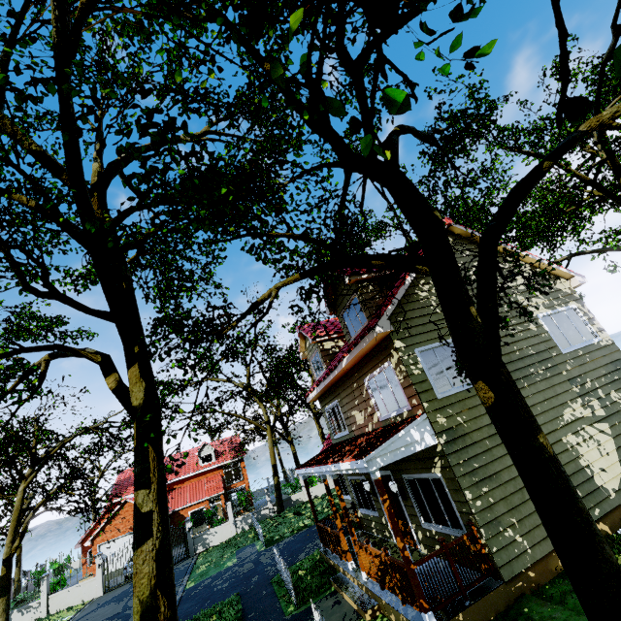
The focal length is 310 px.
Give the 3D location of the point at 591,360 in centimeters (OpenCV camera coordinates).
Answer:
(893, 159, 987)

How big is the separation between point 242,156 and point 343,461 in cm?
855

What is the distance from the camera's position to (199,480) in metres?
38.0

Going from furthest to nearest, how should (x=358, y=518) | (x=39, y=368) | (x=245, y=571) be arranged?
(x=245, y=571) → (x=358, y=518) → (x=39, y=368)

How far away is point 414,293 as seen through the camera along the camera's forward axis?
31.1 ft

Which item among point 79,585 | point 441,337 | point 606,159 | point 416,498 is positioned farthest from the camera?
point 79,585

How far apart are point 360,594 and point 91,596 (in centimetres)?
2509

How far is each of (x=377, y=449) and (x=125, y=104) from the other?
7.28 metres

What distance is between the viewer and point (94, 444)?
16891mm

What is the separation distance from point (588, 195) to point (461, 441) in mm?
23085

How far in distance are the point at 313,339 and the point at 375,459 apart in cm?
453

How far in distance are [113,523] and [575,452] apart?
37794 mm

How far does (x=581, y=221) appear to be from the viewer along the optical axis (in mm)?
21906

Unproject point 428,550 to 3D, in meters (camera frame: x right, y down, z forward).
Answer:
(3.33, 6.79, 8.77)

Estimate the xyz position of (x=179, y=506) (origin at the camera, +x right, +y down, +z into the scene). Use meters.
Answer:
(-14.50, 21.83, 34.50)

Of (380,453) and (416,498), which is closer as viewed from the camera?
(380,453)

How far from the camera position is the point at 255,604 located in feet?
36.1

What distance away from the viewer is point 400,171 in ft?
14.7

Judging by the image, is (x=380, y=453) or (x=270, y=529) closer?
(x=380, y=453)

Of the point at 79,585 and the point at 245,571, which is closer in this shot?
the point at 245,571

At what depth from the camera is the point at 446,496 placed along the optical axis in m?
7.66

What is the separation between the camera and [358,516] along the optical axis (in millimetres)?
13258

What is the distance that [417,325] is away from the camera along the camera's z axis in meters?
8.96
